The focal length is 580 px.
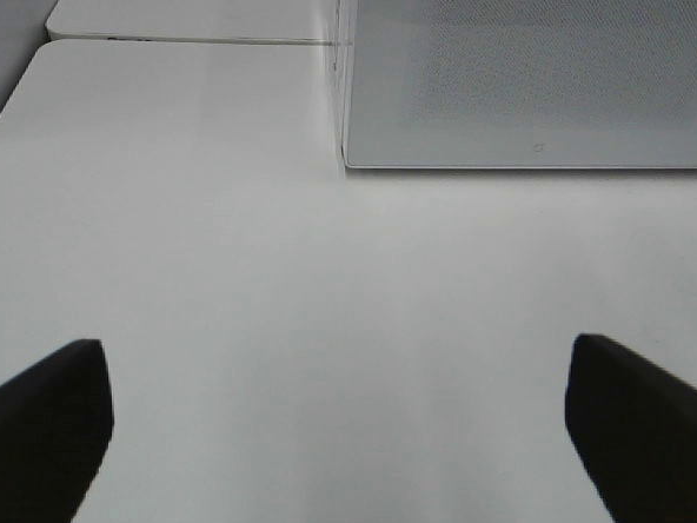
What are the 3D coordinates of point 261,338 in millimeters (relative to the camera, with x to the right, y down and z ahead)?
(-62, 55, 418)

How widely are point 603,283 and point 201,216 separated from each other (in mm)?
329

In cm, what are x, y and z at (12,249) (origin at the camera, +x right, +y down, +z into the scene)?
(-26.8, -1.0, 46.5)

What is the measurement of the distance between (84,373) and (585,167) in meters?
0.505

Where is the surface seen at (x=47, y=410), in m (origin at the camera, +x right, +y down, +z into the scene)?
(-0.049, 0.024, 0.097)

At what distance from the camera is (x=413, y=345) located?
1.368ft

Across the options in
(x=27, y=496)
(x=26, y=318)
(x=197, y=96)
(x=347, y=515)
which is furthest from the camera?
(x=197, y=96)

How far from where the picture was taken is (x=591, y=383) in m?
0.114

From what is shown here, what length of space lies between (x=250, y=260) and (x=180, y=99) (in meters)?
0.239

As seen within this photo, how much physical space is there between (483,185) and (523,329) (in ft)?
0.499

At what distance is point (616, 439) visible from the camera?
10.6cm

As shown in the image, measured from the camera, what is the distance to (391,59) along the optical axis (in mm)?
430

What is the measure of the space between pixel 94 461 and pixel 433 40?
38.1 centimetres

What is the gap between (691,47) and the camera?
43.9cm

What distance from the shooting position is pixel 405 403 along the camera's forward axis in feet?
1.276

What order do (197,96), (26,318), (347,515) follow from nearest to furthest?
(347,515) < (26,318) < (197,96)

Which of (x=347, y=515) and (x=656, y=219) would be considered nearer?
(x=347, y=515)

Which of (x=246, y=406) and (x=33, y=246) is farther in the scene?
(x=33, y=246)

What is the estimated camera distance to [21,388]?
96mm

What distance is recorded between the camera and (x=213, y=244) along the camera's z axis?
0.474 m

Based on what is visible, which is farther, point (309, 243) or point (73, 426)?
point (309, 243)

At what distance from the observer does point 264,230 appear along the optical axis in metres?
0.485

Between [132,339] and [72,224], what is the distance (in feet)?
0.444
